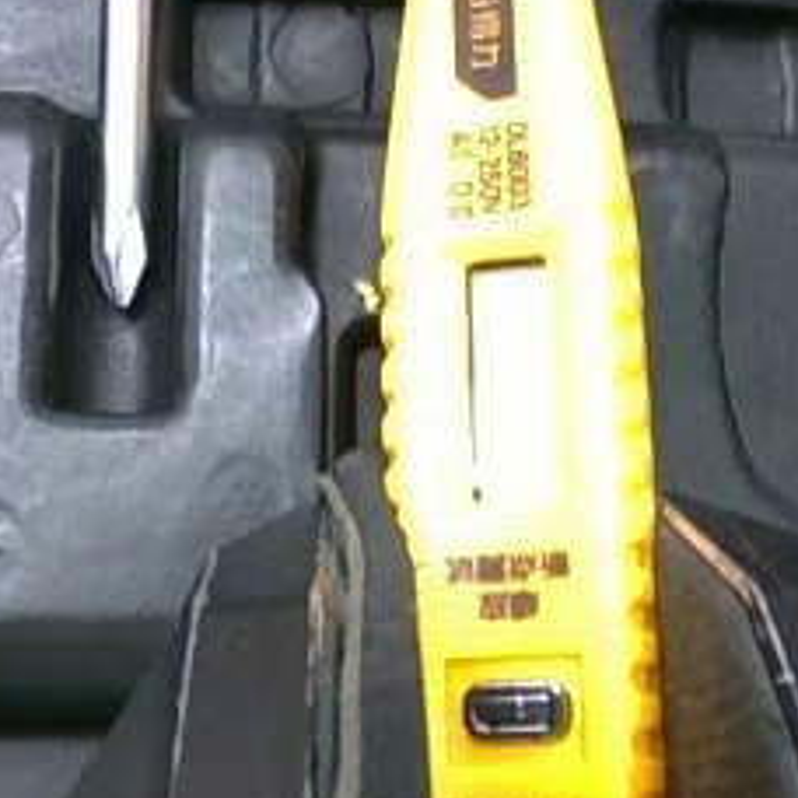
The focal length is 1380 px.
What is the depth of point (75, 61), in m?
0.120
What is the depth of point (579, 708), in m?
0.089
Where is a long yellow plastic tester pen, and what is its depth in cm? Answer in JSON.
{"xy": [523, 481], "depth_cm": 9.6}
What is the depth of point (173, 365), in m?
0.108
